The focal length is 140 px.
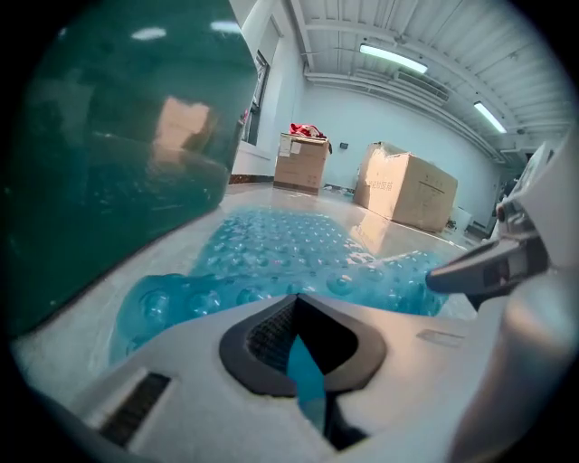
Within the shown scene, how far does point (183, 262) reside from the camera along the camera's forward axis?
19.2 centimetres

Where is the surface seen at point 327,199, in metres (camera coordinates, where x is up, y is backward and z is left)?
(0.273, -1.127, -0.271)

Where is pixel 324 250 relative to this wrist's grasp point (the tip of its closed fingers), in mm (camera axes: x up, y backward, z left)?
(8, -204, -60)

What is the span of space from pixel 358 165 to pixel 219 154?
3.13m

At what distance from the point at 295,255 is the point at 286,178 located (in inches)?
45.16

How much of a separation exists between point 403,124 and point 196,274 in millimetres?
4094

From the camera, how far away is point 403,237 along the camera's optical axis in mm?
530

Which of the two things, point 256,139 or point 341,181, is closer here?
point 256,139

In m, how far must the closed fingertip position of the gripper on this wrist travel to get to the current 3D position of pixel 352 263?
0.21

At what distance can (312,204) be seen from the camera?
0.81 metres

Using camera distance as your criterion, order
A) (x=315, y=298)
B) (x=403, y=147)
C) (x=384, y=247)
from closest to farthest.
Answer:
(x=315, y=298) < (x=384, y=247) < (x=403, y=147)

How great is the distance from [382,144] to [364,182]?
39.4cm

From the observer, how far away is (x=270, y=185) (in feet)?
4.68

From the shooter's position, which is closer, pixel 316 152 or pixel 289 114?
pixel 316 152

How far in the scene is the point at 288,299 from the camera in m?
0.10

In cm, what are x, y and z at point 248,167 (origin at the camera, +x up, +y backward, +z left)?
(68.7, -135.2, 50.3)

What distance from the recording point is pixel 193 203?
31.6cm

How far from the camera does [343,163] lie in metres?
2.76

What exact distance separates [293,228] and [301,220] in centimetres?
9.5

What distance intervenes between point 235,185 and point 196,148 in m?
0.91

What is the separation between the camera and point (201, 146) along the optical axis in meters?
0.27

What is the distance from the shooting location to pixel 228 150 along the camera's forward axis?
1.324 feet

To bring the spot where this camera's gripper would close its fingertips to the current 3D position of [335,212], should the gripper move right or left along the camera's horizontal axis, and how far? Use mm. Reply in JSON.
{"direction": "right", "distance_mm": 213}

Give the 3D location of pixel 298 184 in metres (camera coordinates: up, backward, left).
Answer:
(0.452, -1.285, -0.029)

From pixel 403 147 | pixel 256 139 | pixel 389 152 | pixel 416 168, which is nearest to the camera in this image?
pixel 416 168

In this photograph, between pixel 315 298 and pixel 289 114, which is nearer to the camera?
pixel 315 298
